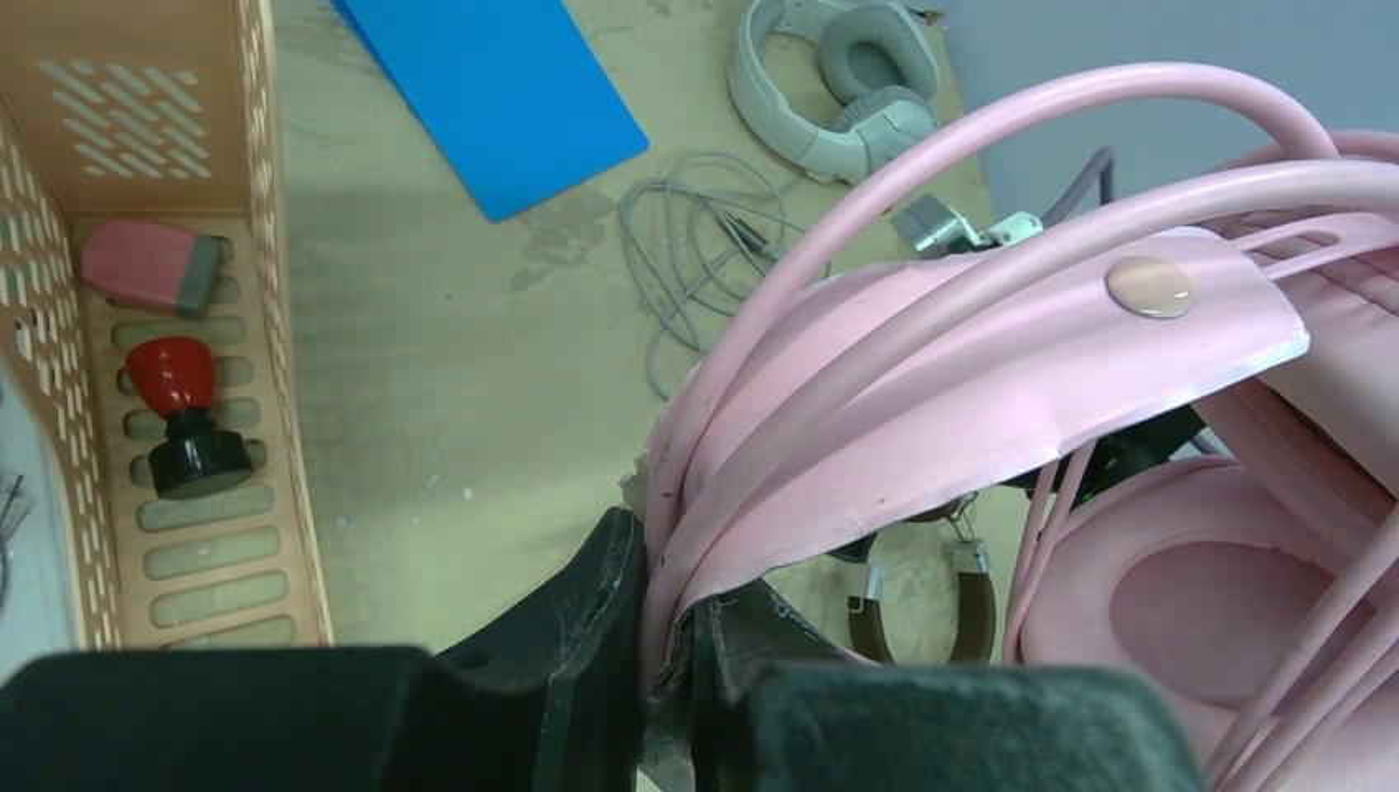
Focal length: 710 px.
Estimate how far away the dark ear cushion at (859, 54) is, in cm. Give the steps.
Actual span ≈ 10.2 cm
Edges: (819, 55), (927, 53)
Apparent span = √((927 - 819)² + (55 - 53)²) = 108 px
Depth = focal length · actual span / apparent span = 710 · 10.2 / 108 = 67.1 cm
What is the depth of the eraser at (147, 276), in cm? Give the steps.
Actual span ≈ 4.4 cm
Edges: (140, 307), (160, 225)
Apparent span = √((160 - 140)² + (307 - 225)²) = 84 px
Depth = focal length · actual span / apparent span = 710 · 4.4 / 84 = 37.2 cm
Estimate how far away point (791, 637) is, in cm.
8.1
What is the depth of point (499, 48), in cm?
51.5
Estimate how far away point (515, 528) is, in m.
0.446
